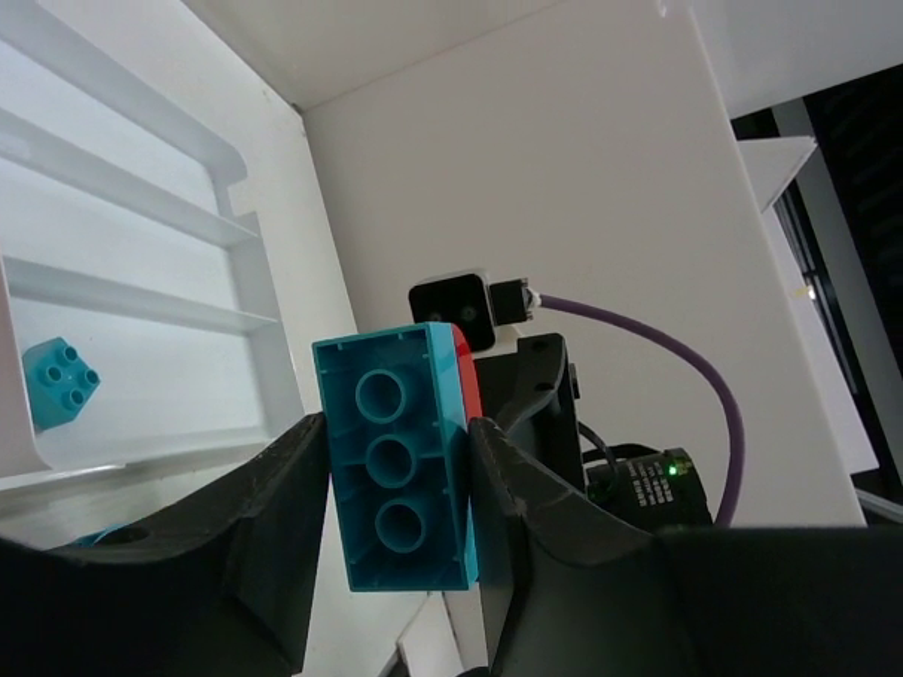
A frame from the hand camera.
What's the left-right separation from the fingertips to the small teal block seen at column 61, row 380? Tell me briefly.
Approximately 0.173 m left.
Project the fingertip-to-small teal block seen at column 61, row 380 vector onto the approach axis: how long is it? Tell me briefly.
Around 0.090 m forward.
